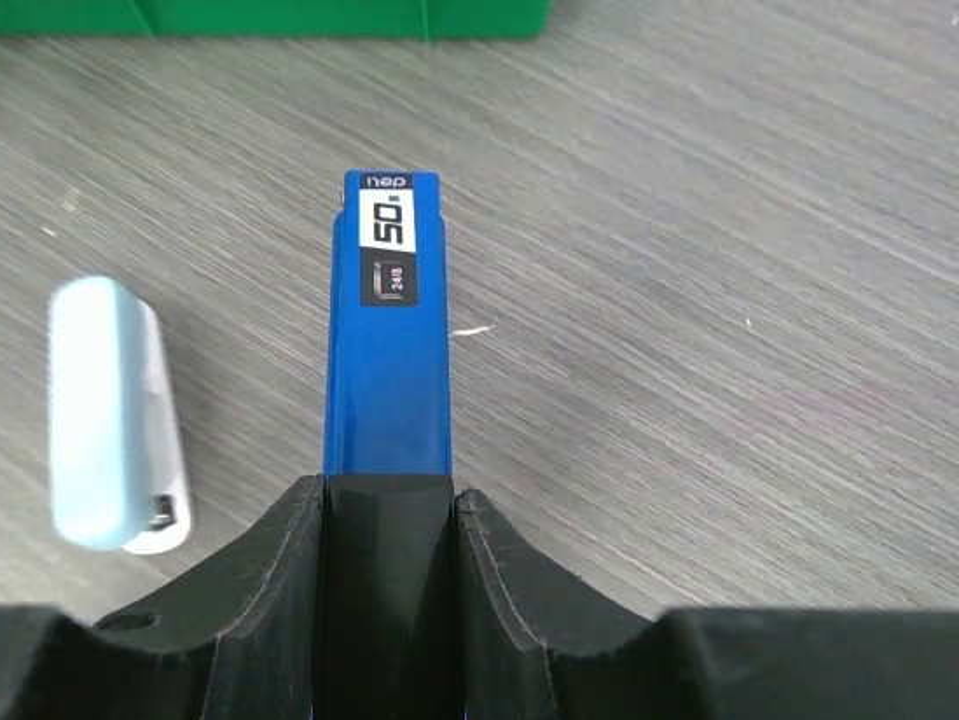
> How long is the pale blue stapler in actual size, in inches?
about 3.9 inches
> Report the depth value at the pale blue stapler. Answer in inches.
about 9.0 inches
